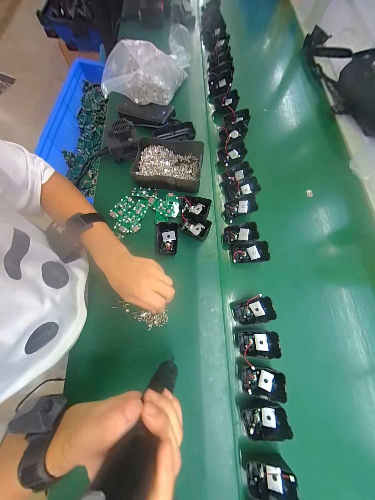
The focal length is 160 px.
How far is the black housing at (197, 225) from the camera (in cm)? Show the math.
Edge pixels: (180, 220), (208, 233)
Real span: about 6.8 cm
Apparent span = sqrt((208 - 180)^2 + (233 - 220)^2) = 31 px
Distance = focal length * real span / apparent span = 160 * 6.8 / 31 = 35.1 cm
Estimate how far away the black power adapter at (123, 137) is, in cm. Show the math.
Edge pixels: (123, 118), (123, 161)
Real span: about 11.0 cm
Apparent span = 161 - 118 = 43 px
Distance = focal length * real span / apparent span = 160 * 11.0 / 43 = 40.9 cm
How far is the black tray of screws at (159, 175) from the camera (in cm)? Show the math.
Edge pixels: (132, 165), (202, 165)
Real span: about 17.0 cm
Apparent span = 202 - 132 = 70 px
Distance = focal length * real span / apparent span = 160 * 17.0 / 70 = 38.9 cm
